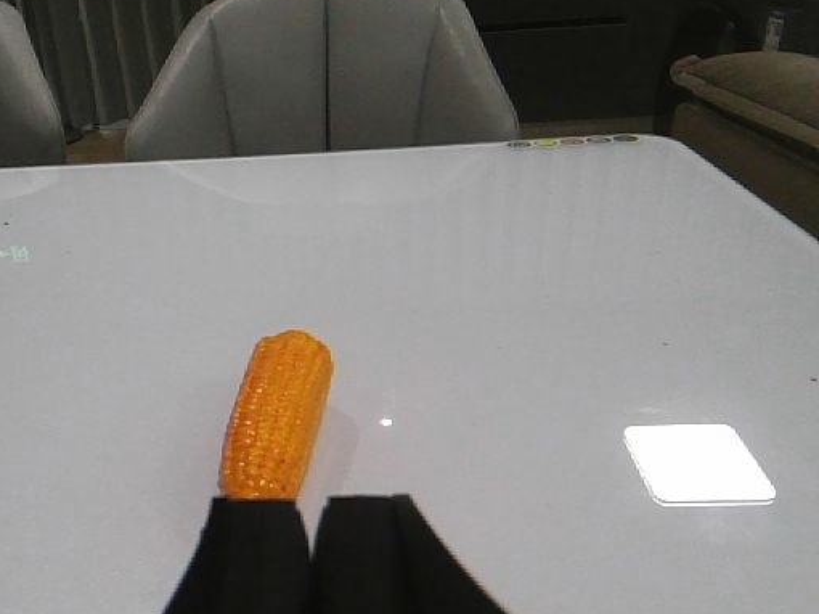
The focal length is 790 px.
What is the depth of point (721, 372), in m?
0.459
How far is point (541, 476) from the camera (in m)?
0.389
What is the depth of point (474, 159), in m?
0.832
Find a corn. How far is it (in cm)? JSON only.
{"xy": [281, 397], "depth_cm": 38.7}
